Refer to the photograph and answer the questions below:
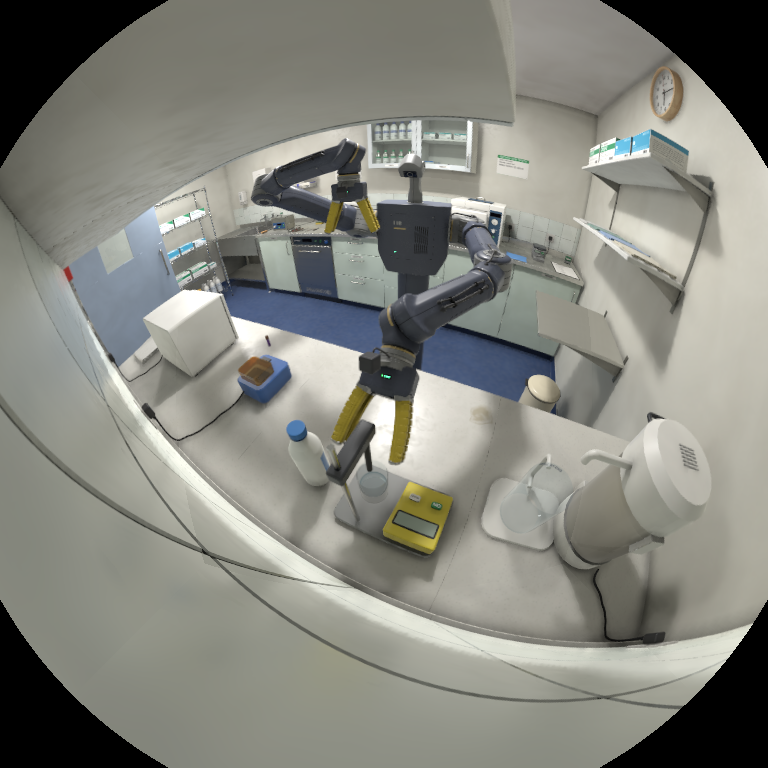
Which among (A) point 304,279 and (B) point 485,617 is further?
(A) point 304,279

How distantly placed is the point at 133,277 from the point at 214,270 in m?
1.780

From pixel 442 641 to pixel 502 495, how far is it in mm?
497

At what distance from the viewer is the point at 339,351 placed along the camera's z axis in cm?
96.1

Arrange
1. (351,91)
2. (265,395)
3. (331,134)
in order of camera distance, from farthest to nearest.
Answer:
(331,134) > (265,395) > (351,91)

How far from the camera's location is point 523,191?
5.889 feet

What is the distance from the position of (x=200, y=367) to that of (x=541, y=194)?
2.916 meters

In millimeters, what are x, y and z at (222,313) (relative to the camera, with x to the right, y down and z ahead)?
(-654, -286, 912)

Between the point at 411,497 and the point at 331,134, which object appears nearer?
the point at 411,497

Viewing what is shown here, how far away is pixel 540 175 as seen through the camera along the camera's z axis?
1.601 meters

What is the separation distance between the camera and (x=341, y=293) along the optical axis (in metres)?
2.871

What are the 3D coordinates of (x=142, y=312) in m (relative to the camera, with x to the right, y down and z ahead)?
(-2.624, -0.777, 1.961)

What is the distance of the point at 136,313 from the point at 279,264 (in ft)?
6.126

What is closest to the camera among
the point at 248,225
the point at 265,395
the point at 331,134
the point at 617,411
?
the point at 265,395

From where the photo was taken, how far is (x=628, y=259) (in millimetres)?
530

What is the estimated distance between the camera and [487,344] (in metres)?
2.459

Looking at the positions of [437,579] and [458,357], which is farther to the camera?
[458,357]

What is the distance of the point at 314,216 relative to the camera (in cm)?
84.4

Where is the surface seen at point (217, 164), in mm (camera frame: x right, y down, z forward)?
(-252, -333, 246)

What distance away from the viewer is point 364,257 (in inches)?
95.66

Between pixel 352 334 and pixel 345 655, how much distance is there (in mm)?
2633

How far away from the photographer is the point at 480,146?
1.662 m

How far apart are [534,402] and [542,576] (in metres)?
1.323
